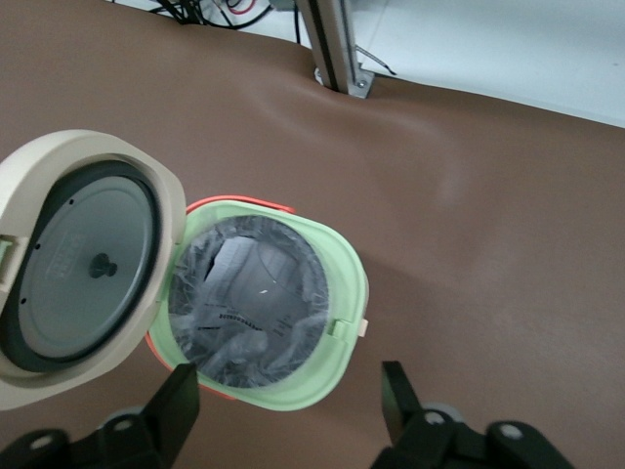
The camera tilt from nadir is 14 deg.
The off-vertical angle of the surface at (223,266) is 86 deg.
